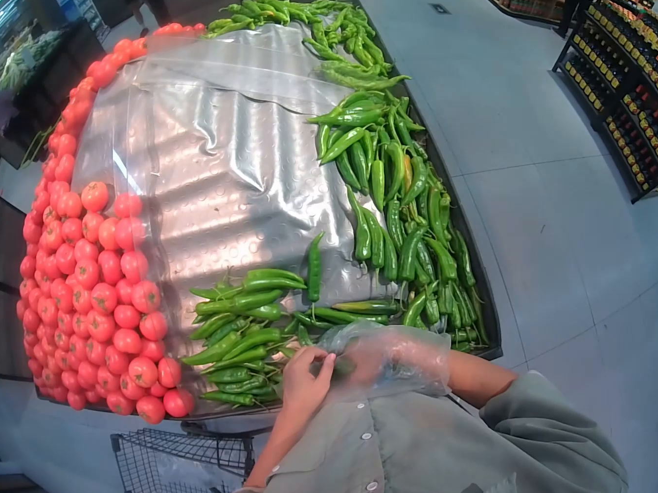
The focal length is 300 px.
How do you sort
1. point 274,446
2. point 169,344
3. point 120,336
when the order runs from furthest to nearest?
point 169,344 → point 120,336 → point 274,446

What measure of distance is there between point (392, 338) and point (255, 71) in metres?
0.715

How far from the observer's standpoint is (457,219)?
69.3 centimetres

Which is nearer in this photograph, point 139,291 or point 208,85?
point 139,291

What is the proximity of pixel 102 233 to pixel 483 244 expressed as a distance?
182.3cm

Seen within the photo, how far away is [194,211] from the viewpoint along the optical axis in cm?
58.5

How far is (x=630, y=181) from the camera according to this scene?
150.7cm

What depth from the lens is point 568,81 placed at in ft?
6.353

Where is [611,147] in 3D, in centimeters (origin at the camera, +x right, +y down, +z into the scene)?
(239.6, -85.6, 162.9)

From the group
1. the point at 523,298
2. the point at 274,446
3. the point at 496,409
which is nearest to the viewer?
the point at 496,409

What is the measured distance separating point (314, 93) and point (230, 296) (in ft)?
1.854

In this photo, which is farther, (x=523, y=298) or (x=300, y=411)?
(x=523, y=298)

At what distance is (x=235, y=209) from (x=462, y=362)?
19.48 inches

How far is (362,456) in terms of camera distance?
0.269m

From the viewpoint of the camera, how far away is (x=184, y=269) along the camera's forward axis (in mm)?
601

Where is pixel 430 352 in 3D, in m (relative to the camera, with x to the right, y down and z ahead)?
(0.138, 0.148, 0.384)

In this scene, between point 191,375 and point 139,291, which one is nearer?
point 139,291

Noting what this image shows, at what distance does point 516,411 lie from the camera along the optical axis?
0.940 ft

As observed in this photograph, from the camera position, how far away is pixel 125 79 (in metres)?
0.520

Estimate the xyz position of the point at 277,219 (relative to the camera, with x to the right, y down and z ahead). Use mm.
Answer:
(-102, -52, 591)

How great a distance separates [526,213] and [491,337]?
4.581ft

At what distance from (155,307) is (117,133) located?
0.411m

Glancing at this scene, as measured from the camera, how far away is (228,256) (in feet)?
1.959
